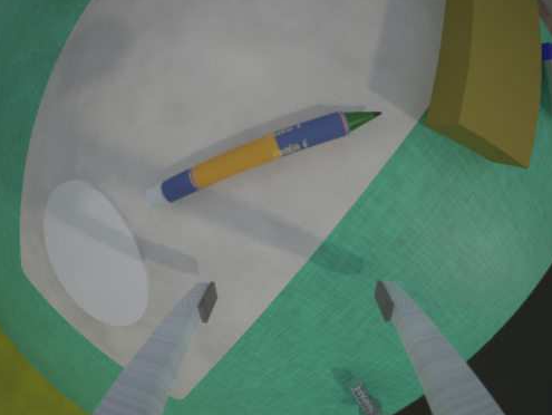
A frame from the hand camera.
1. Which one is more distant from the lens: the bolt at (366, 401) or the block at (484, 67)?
The bolt.
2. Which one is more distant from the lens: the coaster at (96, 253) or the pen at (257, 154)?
The coaster.
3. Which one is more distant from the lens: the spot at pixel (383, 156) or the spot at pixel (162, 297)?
The spot at pixel (162, 297).
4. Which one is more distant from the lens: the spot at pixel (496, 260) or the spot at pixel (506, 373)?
The spot at pixel (506, 373).
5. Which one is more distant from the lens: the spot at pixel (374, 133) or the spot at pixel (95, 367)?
The spot at pixel (95, 367).
